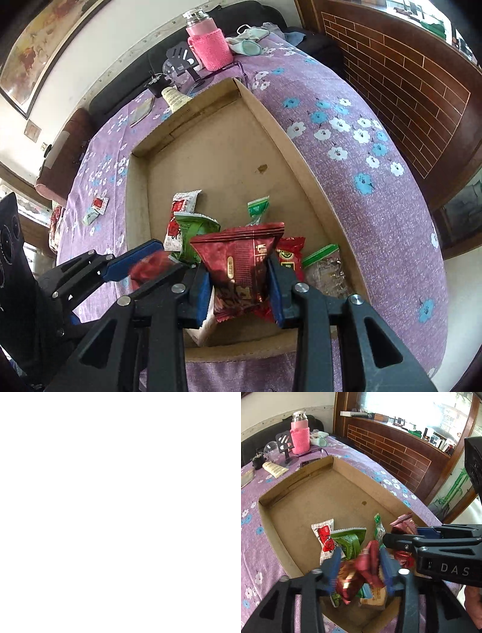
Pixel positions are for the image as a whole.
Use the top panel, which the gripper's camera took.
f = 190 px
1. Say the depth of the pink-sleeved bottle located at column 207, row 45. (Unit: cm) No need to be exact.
around 31 cm
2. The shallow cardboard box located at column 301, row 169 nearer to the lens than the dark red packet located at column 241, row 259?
no
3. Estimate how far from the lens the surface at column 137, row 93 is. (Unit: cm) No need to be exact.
around 119 cm
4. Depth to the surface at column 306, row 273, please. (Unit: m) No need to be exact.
around 0.13 m
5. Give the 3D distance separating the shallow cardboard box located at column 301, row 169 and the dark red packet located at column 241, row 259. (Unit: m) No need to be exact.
around 0.09 m
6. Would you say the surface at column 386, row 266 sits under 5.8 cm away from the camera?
no
